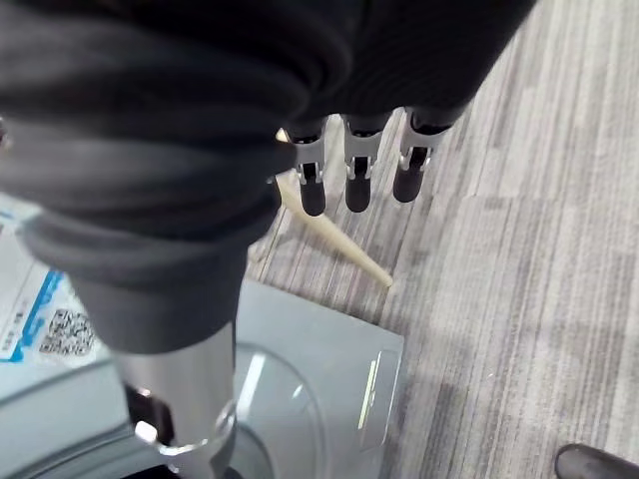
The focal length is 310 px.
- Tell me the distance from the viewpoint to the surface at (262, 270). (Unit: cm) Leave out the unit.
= 88.1
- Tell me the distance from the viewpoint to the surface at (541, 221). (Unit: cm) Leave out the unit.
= 59.5
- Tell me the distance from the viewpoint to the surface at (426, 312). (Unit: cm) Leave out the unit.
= 62.8
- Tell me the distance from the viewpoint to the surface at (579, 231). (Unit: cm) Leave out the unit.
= 56.0
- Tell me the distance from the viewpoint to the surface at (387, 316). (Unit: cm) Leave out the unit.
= 66.2
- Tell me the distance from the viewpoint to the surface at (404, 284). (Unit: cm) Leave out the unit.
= 66.9
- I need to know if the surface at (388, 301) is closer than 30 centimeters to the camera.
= nope
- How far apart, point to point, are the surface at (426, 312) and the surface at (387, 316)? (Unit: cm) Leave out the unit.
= 7.7
